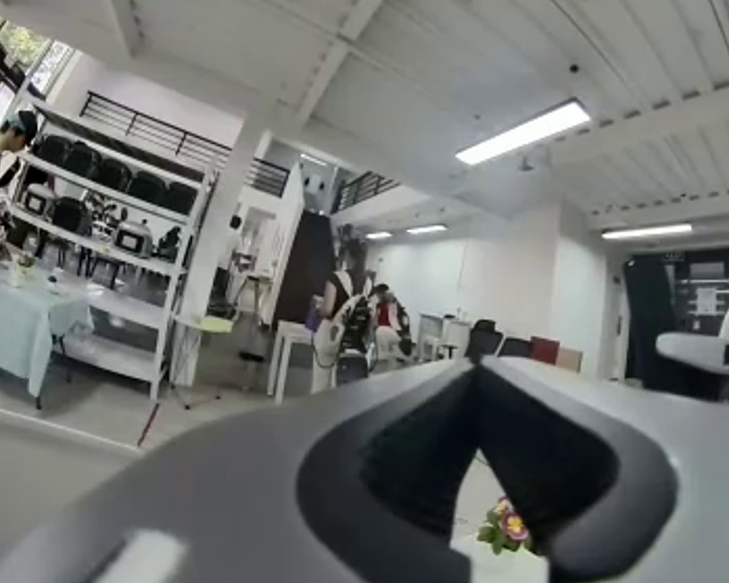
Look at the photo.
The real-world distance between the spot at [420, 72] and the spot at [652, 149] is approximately 7.2 ft.
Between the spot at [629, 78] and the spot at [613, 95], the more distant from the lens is the spot at [613, 95].
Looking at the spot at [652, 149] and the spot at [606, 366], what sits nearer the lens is the spot at [652, 149].
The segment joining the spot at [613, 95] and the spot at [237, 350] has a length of 13.8 ft.
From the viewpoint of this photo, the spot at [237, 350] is 11.7 ft away.
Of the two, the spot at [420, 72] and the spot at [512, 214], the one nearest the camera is the spot at [420, 72].
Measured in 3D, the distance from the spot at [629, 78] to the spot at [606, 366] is 14.7 ft.
